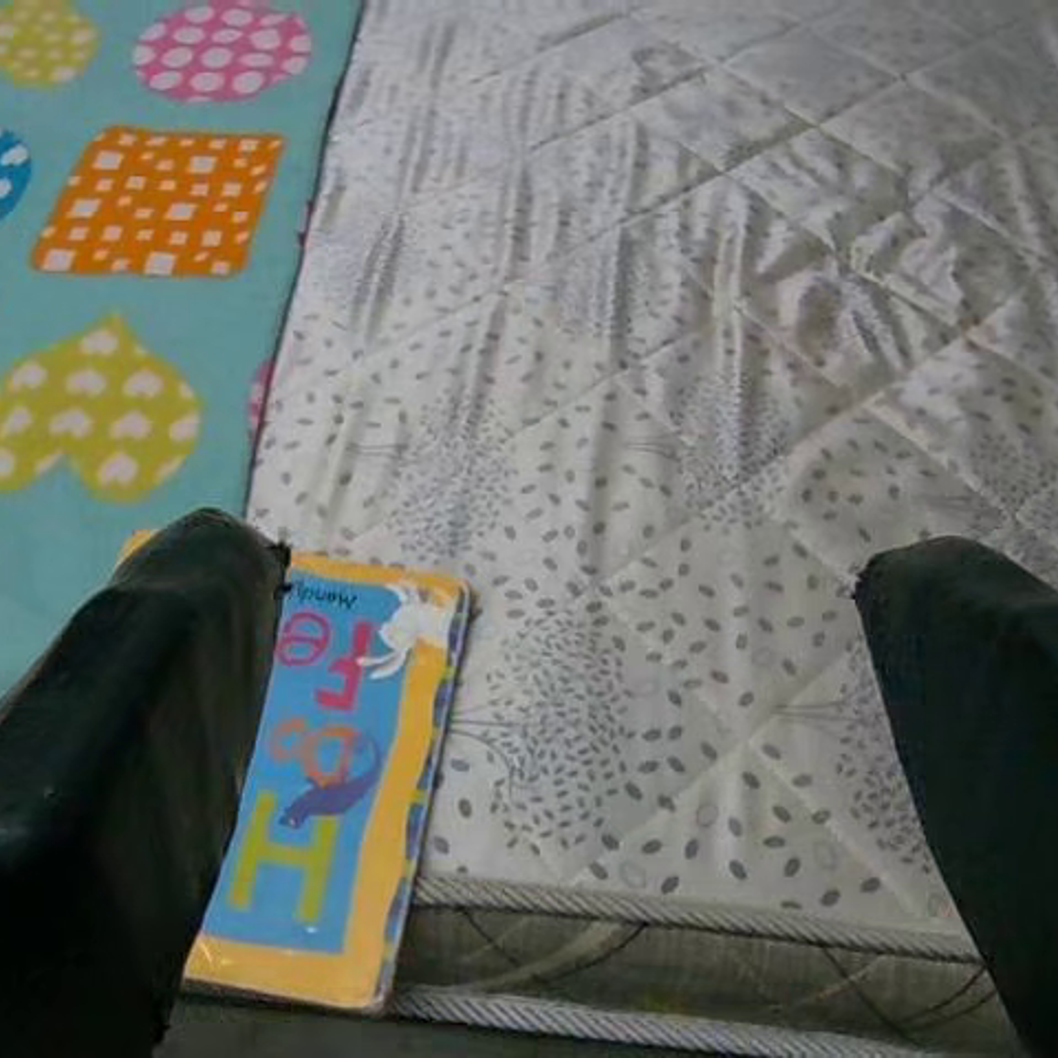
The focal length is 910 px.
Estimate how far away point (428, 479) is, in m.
0.456
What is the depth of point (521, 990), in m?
0.370
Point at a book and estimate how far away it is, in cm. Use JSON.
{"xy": [305, 924], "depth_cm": 33.1}
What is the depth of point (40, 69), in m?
0.630
